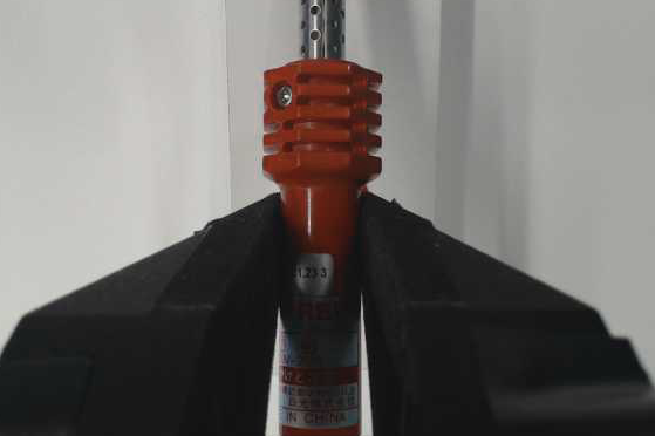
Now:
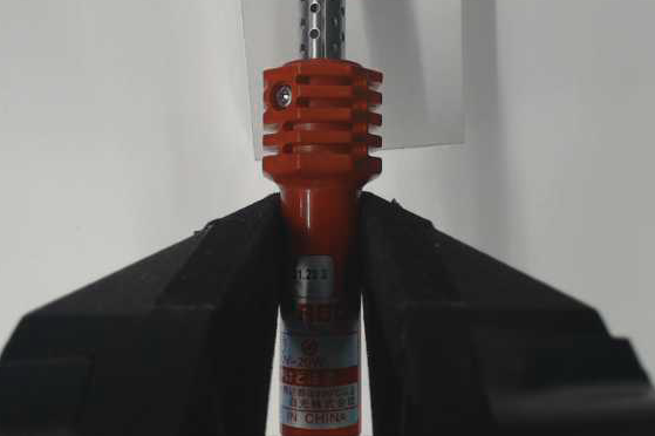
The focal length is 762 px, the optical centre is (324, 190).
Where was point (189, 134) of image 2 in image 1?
hidden
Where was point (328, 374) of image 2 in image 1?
moved
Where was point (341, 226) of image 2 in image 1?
moved
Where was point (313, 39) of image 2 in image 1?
moved
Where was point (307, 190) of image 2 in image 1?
moved
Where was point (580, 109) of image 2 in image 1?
hidden
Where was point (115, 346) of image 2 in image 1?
on the gripper
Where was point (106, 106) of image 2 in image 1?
hidden
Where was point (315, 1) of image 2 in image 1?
moved
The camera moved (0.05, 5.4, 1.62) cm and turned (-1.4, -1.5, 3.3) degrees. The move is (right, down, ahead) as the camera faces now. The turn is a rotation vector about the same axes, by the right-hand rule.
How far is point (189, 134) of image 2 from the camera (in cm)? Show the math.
Same point in image 1: hidden, so can't triangulate
Estimated depth: about 20.9 cm
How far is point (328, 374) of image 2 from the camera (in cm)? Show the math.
Same point in image 1: it moved, so can't triangulate
Estimated depth: about 14.4 cm
